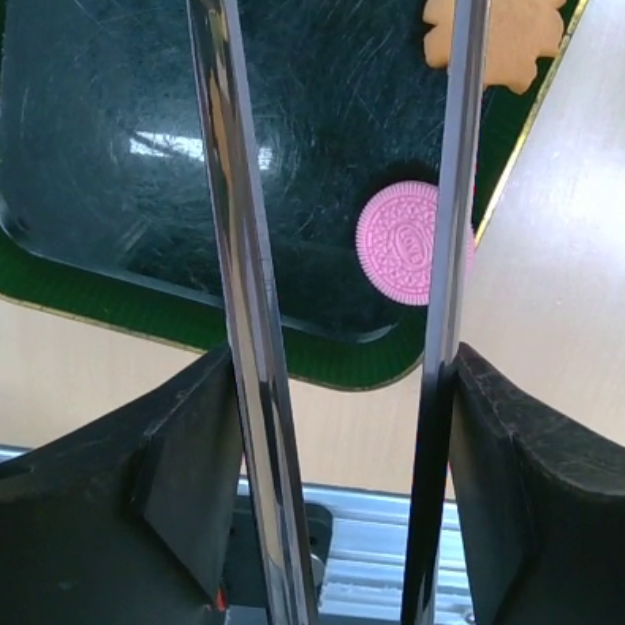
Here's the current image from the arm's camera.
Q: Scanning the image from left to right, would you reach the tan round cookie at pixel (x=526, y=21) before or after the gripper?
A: after
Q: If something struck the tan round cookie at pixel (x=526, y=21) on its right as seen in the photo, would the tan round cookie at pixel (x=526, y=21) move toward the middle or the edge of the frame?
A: the middle
